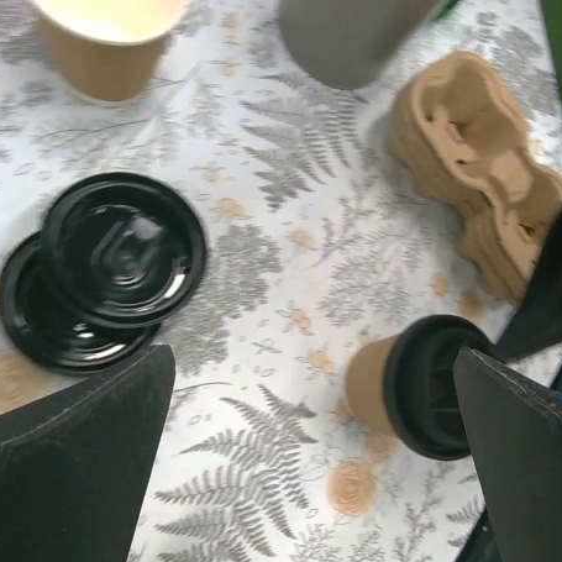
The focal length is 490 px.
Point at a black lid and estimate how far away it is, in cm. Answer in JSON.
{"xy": [420, 395], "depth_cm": 27.4}
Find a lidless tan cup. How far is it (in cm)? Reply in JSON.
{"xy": [108, 43], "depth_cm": 24.6}
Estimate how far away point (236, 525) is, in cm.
32.4
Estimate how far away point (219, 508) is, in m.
0.321
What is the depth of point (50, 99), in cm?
31.4
